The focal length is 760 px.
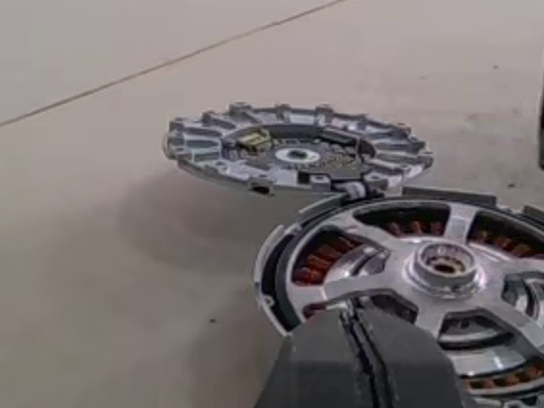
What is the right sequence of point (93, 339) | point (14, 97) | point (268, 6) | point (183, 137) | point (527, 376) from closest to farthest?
point (527, 376), point (93, 339), point (183, 137), point (14, 97), point (268, 6)

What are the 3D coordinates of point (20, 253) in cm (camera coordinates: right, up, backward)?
(-7.5, -1.5, -22.6)

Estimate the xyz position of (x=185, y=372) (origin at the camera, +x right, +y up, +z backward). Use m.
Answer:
(-0.021, -0.041, -0.183)

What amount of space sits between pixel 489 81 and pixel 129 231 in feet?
0.66

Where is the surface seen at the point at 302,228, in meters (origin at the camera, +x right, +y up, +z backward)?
(0.008, -0.007, -0.199)

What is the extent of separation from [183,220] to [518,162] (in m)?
0.13

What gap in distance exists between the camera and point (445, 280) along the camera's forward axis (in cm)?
17.0

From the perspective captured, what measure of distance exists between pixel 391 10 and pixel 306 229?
29.6 cm

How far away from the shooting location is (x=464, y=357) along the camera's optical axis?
0.16m

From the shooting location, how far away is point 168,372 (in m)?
0.18

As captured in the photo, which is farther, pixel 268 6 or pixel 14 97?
pixel 268 6

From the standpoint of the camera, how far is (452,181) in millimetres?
275

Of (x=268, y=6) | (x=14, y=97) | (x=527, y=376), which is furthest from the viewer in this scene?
(x=268, y=6)

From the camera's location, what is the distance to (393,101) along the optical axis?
0.34 m

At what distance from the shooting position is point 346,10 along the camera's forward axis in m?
0.46

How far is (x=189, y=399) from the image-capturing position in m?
0.17

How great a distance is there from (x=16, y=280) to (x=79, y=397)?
0.06 m

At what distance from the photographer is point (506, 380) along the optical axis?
15.2 cm

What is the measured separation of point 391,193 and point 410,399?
148 millimetres

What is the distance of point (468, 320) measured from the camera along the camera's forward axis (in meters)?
0.17

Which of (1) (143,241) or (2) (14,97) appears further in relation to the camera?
(2) (14,97)

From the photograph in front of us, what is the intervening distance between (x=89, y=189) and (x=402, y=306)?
136mm
